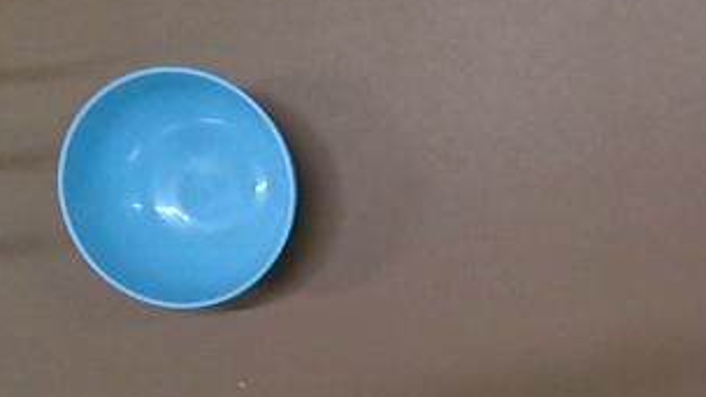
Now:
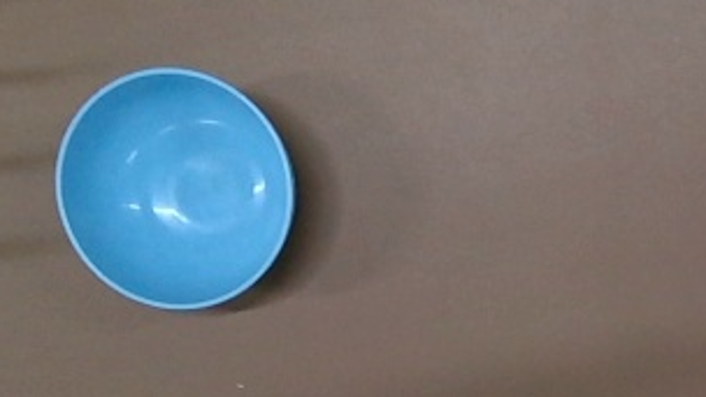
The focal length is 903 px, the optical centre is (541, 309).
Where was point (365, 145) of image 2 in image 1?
[367, 144]
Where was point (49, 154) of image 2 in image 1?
[52, 152]
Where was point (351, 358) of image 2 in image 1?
[353, 357]
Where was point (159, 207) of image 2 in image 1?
[161, 206]
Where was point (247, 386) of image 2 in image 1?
[248, 385]
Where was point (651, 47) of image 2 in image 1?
[654, 47]
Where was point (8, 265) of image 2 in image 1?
[9, 264]
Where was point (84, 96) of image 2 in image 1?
[86, 94]
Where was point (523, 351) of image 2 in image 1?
[525, 351]
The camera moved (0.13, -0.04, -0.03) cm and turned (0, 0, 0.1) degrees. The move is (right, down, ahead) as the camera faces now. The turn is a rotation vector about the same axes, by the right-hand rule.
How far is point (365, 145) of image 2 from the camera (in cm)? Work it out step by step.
In image 1: (367, 144)
Lens distortion: small
Corrected for the turn = (367, 144) rotated by (0, 0, -0.1) degrees = (367, 144)
Shift in x = 367 - 365 = 2 px, too small to triangulate
Depth by eye: about 54.8 cm
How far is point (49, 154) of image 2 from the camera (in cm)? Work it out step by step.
In image 1: (52, 152)
Lens distortion: small
Corrected for the turn = (52, 152) rotated by (0, 0, -0.1) degrees = (52, 153)
Shift in x = 52 - 49 = 3 px, too small to triangulate
Depth by eye: about 55.5 cm
